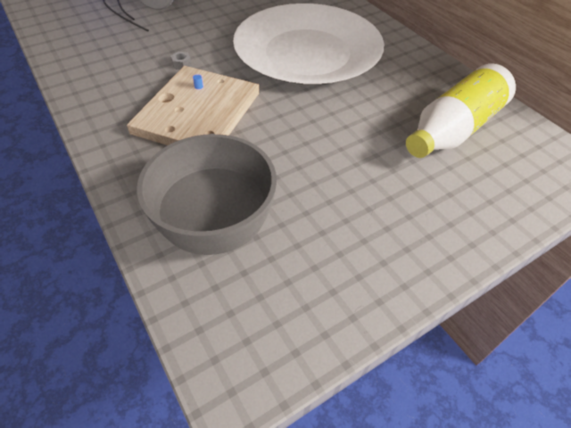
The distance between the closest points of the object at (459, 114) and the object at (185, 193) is 16.5 cm.
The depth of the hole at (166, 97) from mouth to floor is 1.1 cm.
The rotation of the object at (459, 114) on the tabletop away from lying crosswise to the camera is 44°.
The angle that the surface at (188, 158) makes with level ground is 77°.
